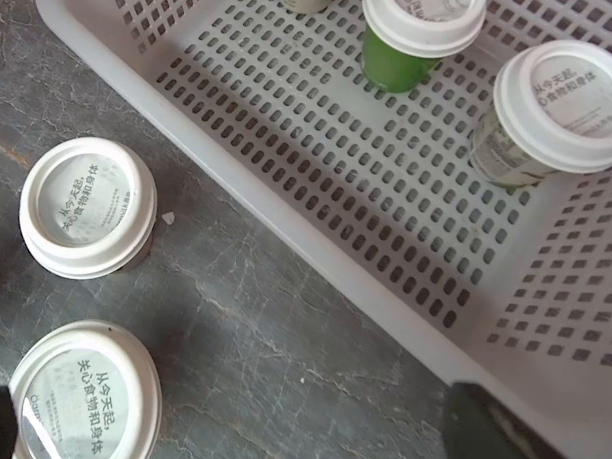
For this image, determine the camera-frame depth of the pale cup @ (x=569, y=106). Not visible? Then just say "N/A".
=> ~28.2 cm
